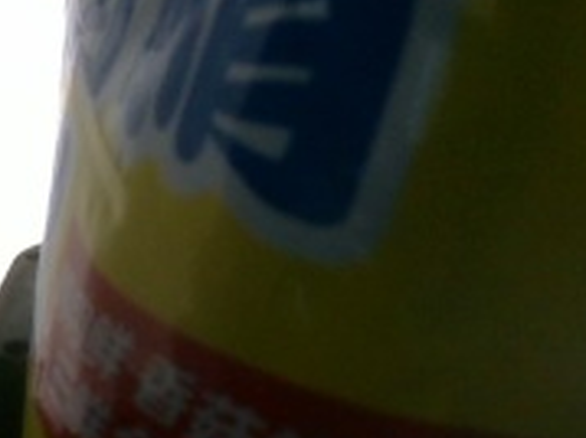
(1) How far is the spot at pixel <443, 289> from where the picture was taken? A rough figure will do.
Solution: 5 cm
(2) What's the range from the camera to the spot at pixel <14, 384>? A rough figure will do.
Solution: 8 cm
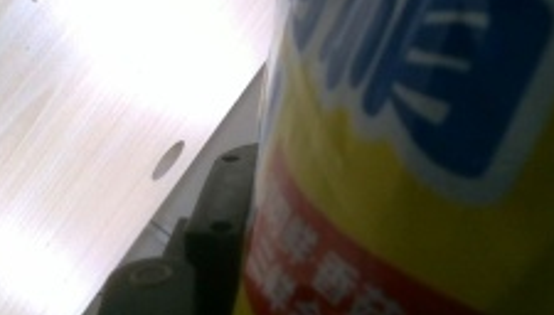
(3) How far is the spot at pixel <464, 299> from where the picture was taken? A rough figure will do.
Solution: 5 cm
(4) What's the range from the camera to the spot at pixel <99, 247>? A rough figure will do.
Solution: 42 cm
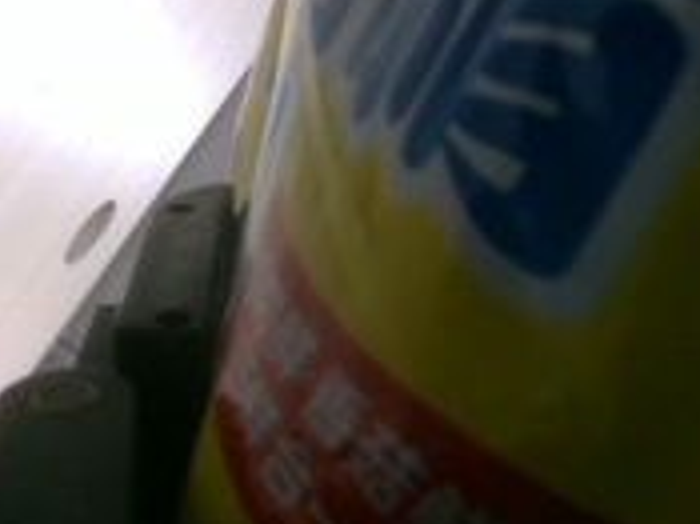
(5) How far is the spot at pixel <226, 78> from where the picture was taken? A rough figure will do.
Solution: 46 cm
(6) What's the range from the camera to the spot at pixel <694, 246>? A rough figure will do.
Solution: 5 cm
